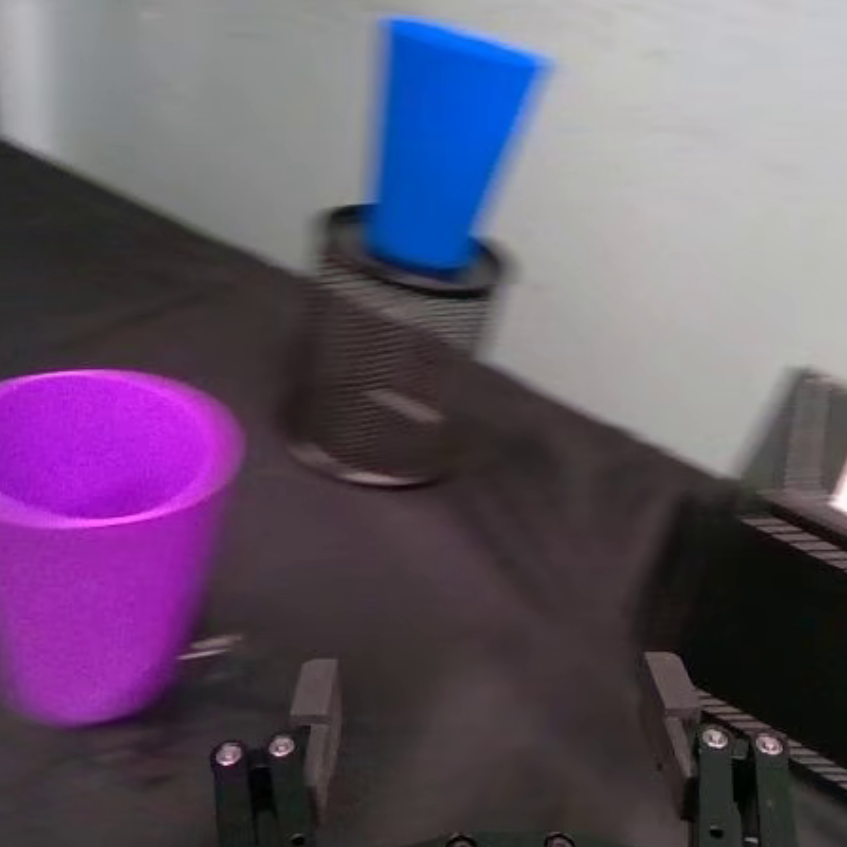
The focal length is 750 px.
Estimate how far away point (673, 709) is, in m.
0.145
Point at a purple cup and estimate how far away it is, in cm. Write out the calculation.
Position in the image: (82, 482)
Endpoints: (55, 374), (163, 688)
Size in pixels = sqrt((163 - 55)^2 + (688 - 374)^2) = 332 px
Actual size ≈ 9.4 cm
Distance from the camera = focal length * actual size / size in pixels = 750 * 9.4 / 332 = 21.2 cm
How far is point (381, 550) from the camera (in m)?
0.299
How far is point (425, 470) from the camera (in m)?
0.337
